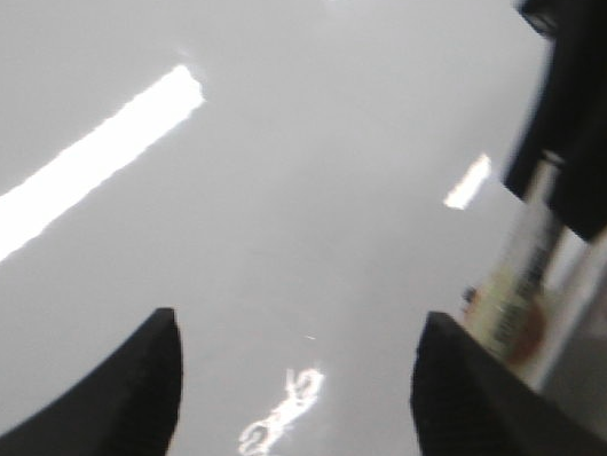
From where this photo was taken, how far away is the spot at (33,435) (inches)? The spot at (33,435) sits about 2.7 inches away.
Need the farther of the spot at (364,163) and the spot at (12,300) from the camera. The spot at (364,163) sits farther back.
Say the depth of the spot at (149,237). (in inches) Approximately 11.8 inches.
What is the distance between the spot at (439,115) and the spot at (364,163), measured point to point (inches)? ~2.8 inches
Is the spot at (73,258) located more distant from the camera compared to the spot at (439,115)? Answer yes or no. No.
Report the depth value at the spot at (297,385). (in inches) Around 11.3 inches.
